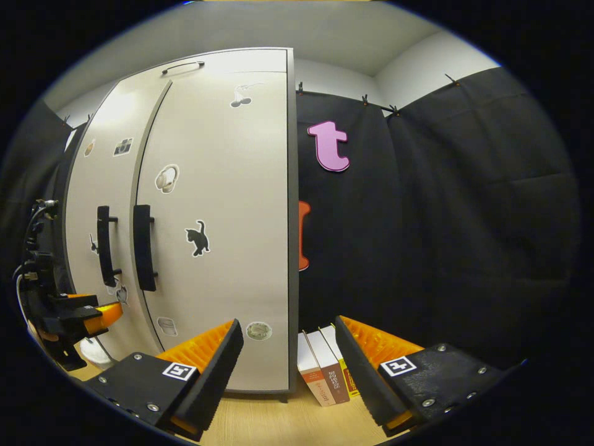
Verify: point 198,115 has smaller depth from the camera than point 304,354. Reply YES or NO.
YES

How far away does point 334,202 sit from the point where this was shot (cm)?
80.7

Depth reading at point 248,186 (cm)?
28.2

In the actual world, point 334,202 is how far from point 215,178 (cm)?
60.5

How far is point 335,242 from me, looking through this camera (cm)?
79.6

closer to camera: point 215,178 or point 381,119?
point 215,178

